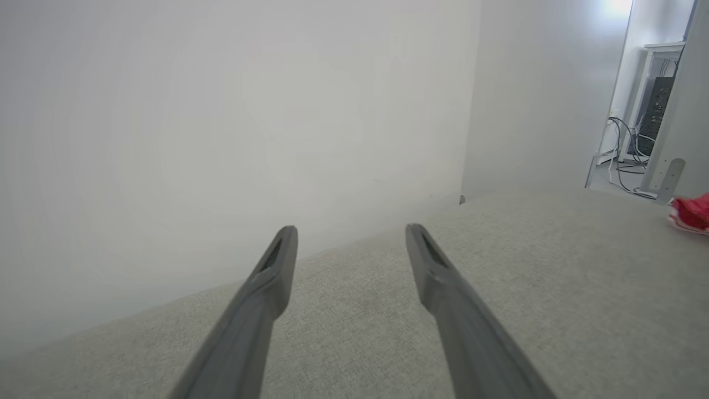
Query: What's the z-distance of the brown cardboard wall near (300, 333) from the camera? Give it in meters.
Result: Not visible.
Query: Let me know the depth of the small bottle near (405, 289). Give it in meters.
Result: Not in view.
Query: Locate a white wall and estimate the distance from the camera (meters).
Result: (221, 138), 0.379 metres
